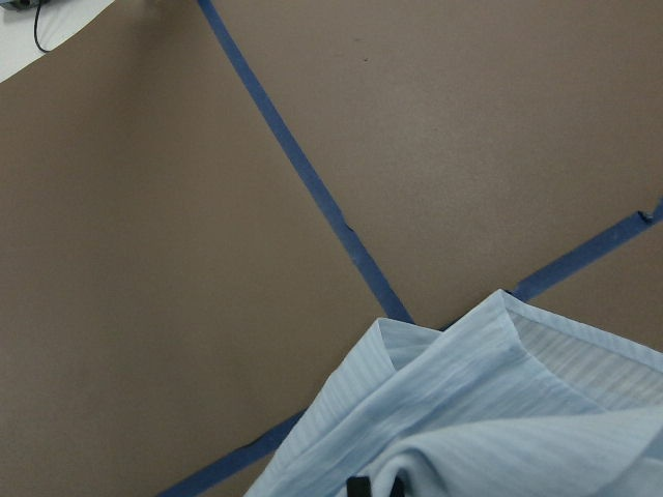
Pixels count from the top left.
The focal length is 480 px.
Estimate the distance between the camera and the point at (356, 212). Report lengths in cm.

27.3 cm

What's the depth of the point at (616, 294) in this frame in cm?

21.6 cm

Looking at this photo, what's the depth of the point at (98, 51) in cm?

41.2 cm

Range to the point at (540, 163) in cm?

25.5 cm

